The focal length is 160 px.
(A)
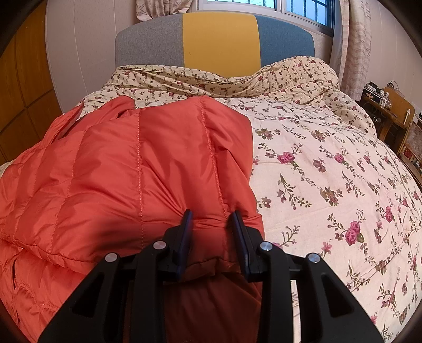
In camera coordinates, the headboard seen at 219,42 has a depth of five hundred eighty millimetres.
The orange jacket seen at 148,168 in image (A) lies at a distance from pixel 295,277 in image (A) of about one hundred twenty-four millimetres.
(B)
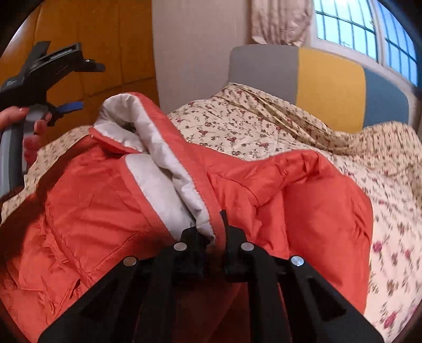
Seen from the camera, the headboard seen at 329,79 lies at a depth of five hundred thirteen millimetres.
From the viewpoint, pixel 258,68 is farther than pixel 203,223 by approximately five hundred seventy-nine millimetres.
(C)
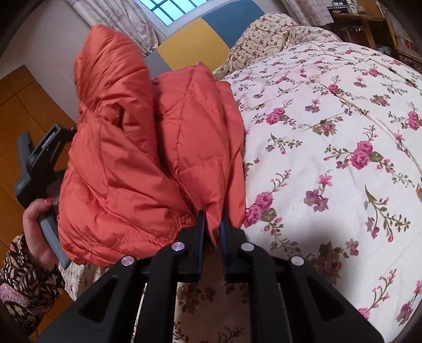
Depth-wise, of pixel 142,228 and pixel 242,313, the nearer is pixel 242,313.
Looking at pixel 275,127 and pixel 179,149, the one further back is pixel 275,127.
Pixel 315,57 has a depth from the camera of two hundred twelve millimetres.
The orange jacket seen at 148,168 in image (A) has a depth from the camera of one hundred twenty-three millimetres.
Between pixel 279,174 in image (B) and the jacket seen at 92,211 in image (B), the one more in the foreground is the jacket seen at 92,211 in image (B).
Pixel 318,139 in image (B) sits six hundred four millimetres from the camera.
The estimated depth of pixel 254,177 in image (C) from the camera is one hundred forty-two millimetres.
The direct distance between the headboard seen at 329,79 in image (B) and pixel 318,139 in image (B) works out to three hundred twenty-four millimetres.
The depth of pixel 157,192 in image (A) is one hundred eighteen millimetres.
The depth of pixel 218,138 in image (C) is one hundred thirty-one millimetres.
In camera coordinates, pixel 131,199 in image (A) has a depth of one hundred eleven millimetres.
